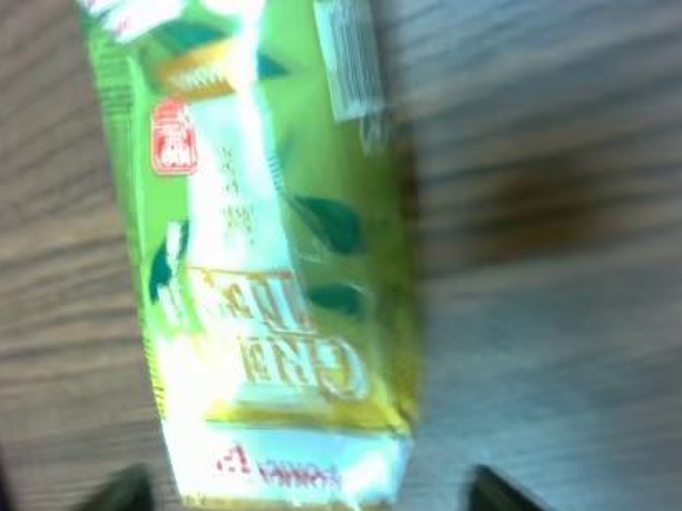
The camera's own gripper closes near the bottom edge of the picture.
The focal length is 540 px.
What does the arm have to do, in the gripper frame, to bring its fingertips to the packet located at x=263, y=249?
0.9 cm to the left, 3.6 cm up, 2.7 cm forward
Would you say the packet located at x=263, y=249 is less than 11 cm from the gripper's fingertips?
yep
